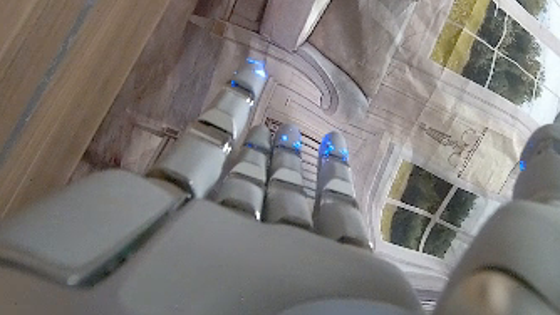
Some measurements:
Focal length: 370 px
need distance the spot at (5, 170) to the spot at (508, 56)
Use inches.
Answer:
A string stretched from the spot at (5, 170) to the spot at (508, 56) would measure 31.4 inches.
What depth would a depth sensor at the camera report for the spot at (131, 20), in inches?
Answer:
The range from the camera to the spot at (131, 20) is 21.5 inches.
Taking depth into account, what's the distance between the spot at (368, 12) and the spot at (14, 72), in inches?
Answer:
The straight-line distance between the spot at (368, 12) and the spot at (14, 72) is 20.8 inches.
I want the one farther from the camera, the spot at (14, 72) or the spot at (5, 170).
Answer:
Of the spot at (14, 72) and the spot at (5, 170), the more distant from the viewpoint is the spot at (5, 170).
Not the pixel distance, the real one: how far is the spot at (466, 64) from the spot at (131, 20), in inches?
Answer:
The spot at (466, 64) and the spot at (131, 20) sit about 22.3 inches from each other.
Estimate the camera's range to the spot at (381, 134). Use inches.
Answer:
The distance from the camera to the spot at (381, 134) comes out to 28.4 inches.
